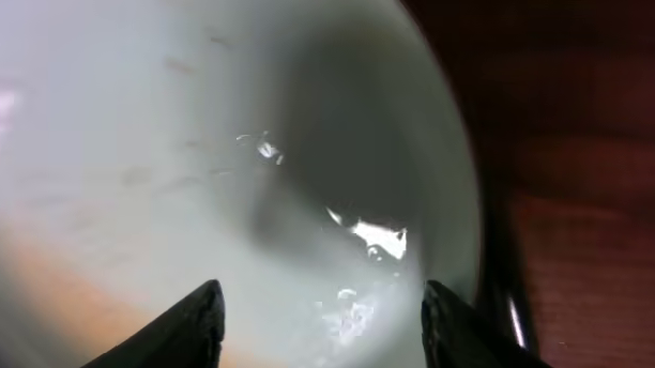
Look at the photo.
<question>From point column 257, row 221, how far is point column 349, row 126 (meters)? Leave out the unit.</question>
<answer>0.050</answer>
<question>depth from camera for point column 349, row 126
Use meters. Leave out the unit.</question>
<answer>0.117</answer>
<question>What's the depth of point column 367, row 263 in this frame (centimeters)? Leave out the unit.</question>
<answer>12.6</answer>
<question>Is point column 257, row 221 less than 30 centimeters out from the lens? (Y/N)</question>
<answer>Y.</answer>
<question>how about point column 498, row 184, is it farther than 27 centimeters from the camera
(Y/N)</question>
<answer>N.</answer>
